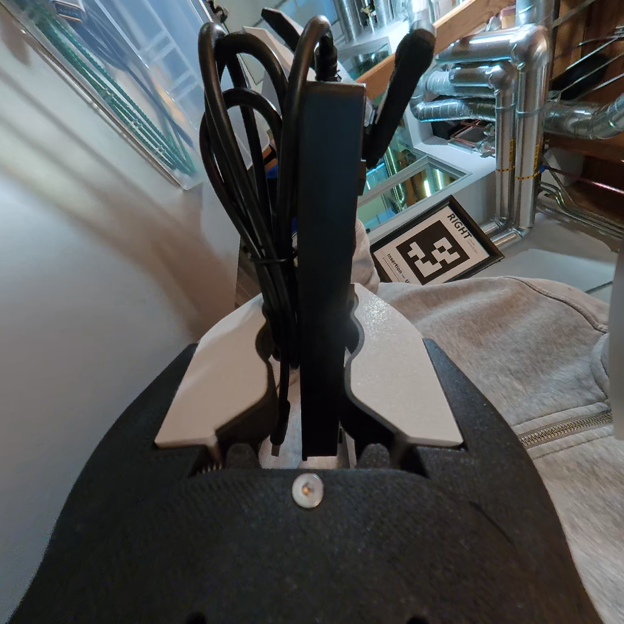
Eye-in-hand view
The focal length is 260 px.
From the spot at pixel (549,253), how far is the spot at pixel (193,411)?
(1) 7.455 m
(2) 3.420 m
2
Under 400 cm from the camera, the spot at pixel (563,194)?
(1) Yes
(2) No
1
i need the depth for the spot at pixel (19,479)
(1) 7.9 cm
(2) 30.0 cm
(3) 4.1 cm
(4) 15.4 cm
1
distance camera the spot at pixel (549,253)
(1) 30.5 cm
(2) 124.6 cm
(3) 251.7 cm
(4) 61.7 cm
3
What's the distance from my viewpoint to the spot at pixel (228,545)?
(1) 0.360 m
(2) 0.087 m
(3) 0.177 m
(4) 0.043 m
4
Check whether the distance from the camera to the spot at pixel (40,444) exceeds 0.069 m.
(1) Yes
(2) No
1
